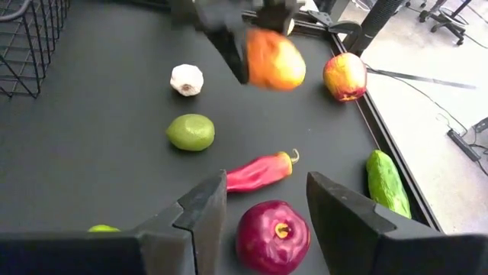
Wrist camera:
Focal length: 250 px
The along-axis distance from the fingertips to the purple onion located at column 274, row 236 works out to 0.082 meters.
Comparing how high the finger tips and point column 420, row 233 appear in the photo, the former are higher.
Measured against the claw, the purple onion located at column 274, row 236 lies right.
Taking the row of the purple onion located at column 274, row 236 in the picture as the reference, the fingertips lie above it.
